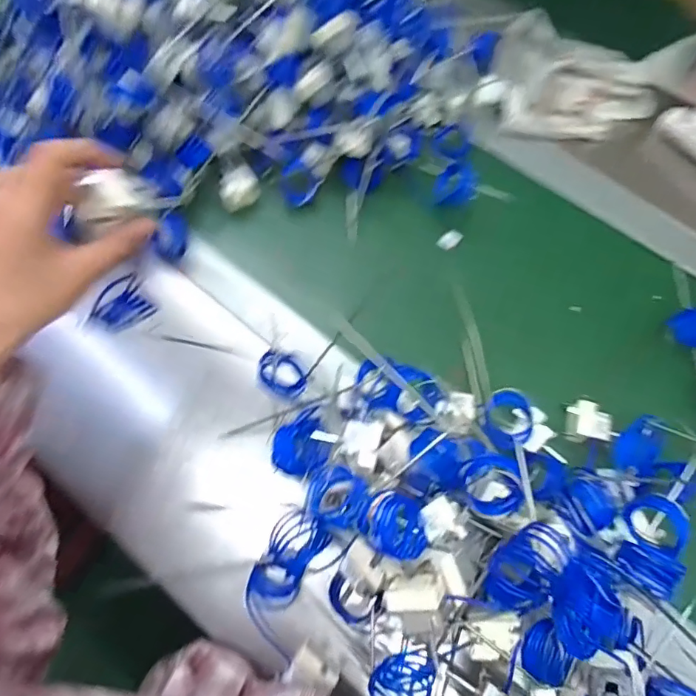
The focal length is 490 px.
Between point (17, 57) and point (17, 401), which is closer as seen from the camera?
point (17, 401)

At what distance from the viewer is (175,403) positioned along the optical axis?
2.132 feet

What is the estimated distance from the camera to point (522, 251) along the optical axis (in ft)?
1.980

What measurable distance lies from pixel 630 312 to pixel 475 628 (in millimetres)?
389

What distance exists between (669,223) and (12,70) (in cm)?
79.3

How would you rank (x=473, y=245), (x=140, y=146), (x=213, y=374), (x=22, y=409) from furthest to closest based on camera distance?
1. (x=213, y=374)
2. (x=473, y=245)
3. (x=140, y=146)
4. (x=22, y=409)

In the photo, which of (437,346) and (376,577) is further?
(437,346)

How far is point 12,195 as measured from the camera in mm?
268

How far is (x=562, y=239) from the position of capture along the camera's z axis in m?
0.588

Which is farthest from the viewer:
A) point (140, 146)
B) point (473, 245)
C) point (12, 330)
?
point (473, 245)

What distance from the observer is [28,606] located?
311 mm

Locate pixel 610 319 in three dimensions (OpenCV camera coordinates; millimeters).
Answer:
(303, -33, 569)

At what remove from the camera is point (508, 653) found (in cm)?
35.1

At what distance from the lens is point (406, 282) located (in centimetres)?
61.8

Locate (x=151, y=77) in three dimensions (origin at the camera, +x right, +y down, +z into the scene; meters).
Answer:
(-0.211, -0.290, 0.529)

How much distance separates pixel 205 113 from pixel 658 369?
1.931 feet

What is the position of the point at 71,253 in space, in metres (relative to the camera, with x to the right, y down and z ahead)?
(-0.159, -0.054, 0.283)

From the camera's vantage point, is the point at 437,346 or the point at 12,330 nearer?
the point at 12,330

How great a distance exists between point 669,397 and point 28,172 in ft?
1.968

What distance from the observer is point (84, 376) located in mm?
528

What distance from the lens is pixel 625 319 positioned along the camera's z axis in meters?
0.561

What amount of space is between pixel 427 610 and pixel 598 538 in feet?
0.513

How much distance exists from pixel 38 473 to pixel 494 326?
0.499 metres
